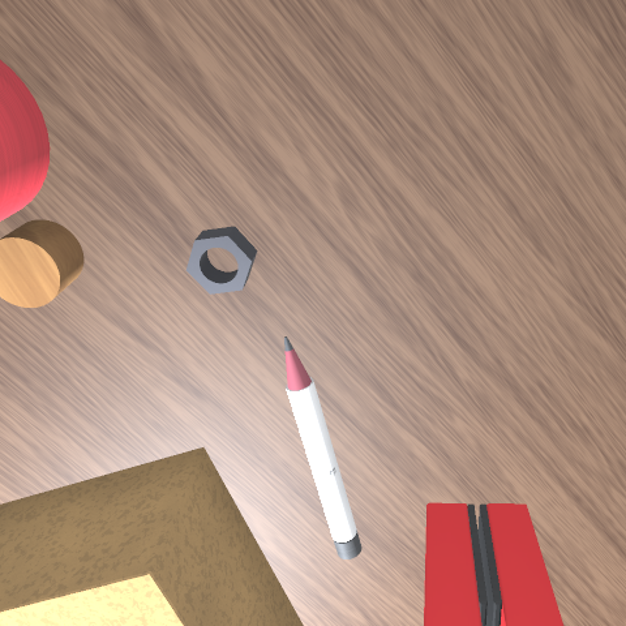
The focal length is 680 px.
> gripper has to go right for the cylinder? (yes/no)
no
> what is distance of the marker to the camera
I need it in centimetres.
34.1
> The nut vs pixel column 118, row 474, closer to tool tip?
nut
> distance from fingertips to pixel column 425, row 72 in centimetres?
21.9
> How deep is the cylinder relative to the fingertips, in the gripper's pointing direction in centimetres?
19.1
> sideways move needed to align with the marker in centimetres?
5.1 to the left
